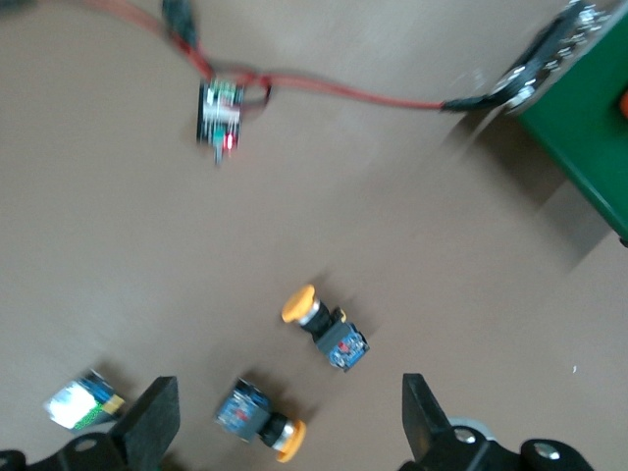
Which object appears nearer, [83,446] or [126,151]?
[83,446]

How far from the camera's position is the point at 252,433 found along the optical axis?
33.7cm

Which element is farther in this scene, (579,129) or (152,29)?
(152,29)

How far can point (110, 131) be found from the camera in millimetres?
325

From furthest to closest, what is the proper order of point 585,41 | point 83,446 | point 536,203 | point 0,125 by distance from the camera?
point 536,203, point 0,125, point 585,41, point 83,446

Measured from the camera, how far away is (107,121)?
32.4 cm

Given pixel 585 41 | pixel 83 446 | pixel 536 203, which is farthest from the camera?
pixel 536 203

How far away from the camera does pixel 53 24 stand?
0.312 m

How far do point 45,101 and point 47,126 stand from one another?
0.066 ft

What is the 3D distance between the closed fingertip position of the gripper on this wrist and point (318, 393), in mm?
223

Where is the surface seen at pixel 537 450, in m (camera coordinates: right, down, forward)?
(0.056, 0.054, 0.096)

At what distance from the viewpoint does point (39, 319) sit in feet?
1.102

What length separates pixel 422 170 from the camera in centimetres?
35.5

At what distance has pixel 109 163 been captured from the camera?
327 mm

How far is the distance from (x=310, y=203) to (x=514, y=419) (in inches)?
12.11

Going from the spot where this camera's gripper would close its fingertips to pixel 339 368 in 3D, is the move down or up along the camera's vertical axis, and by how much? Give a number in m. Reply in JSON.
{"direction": "down", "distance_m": 0.063}

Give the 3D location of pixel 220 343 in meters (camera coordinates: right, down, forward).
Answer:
(-0.091, 0.097, 0.355)

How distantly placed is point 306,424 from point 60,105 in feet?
1.195

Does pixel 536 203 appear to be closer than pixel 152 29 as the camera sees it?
No

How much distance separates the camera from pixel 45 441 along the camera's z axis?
0.349 metres

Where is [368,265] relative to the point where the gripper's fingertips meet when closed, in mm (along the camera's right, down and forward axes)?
(59, -38, 196)

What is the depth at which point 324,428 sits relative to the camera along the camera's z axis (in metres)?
0.373

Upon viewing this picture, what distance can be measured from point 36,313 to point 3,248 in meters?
0.063

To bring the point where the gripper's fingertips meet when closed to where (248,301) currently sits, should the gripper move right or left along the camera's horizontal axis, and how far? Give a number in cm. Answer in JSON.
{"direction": "left", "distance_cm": 5.3}

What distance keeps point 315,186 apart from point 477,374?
9.79 inches

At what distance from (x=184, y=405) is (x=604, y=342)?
0.429 meters

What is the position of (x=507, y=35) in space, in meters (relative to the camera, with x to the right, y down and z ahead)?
(0.176, -0.189, 0.348)
